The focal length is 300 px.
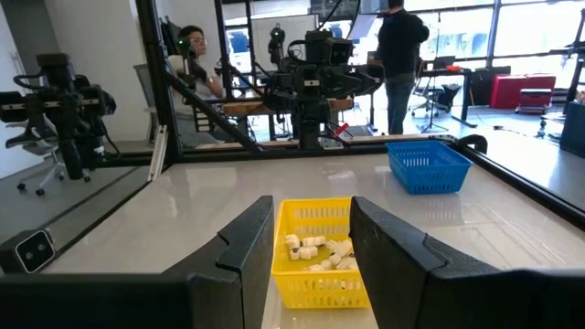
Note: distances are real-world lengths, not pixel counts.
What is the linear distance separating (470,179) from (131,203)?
71.2cm

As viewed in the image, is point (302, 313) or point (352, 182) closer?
point (302, 313)

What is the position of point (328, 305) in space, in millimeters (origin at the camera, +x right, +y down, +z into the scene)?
(40, 148, 312)

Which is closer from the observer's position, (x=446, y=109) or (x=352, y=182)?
(x=352, y=182)

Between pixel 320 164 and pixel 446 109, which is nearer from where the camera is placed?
pixel 320 164

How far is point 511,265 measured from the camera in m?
0.361

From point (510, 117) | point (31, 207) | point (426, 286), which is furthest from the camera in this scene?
point (510, 117)

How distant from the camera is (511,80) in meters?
3.161

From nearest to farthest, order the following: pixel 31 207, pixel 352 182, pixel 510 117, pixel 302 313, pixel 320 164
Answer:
pixel 302 313 < pixel 352 182 < pixel 320 164 < pixel 31 207 < pixel 510 117

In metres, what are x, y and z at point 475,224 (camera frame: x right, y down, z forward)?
(0.282, 0.092, 0.451)

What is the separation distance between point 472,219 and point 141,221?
1.866 ft

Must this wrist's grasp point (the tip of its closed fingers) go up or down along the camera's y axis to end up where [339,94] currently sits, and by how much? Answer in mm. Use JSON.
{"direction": "up", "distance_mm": 152}

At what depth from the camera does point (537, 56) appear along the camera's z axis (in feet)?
10.535

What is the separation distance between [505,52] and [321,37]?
3.605 meters

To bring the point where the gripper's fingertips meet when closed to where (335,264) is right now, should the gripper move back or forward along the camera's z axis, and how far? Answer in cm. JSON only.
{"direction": "forward", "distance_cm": 25.2}

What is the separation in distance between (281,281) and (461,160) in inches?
16.81

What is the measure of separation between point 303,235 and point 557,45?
13.796ft

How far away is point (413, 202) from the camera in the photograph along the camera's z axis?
0.535 metres

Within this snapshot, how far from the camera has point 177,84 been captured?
2.448 feet

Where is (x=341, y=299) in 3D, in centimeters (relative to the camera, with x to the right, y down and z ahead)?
(5.2, 13.9, 30.5)

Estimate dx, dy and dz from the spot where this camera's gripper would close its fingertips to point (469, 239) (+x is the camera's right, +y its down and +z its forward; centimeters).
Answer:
(23.9, 8.8, 30.5)

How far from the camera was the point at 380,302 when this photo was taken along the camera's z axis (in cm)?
8.2

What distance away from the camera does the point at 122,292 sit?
0.114 ft

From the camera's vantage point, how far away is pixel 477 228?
1.444ft

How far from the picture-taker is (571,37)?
10.363 ft

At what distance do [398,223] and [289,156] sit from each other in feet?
2.427

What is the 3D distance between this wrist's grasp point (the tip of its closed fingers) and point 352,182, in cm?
55.1
